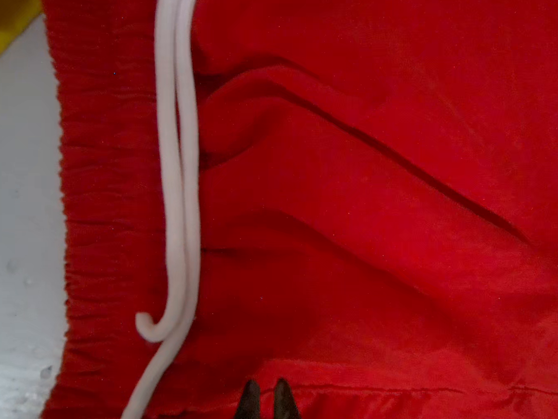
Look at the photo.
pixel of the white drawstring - (178, 162)
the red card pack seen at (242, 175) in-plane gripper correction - No red card pack in view
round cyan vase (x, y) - No round cyan vase in this image
